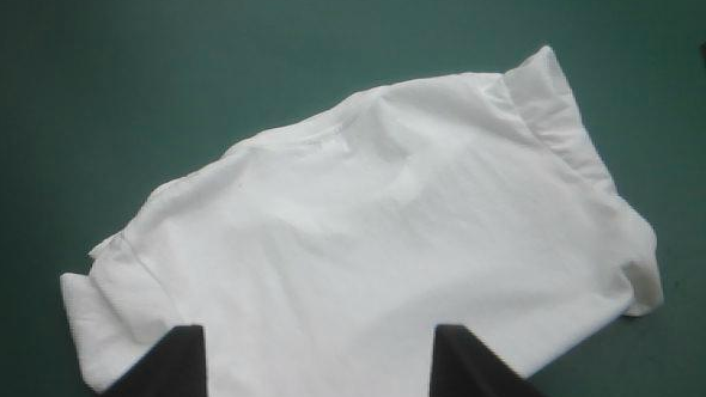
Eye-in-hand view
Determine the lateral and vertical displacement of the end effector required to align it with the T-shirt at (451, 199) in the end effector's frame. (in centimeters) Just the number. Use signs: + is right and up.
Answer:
(11.9, -10.3)
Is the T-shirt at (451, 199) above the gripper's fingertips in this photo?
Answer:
yes
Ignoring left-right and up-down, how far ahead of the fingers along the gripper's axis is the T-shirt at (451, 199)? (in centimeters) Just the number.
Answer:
38.9
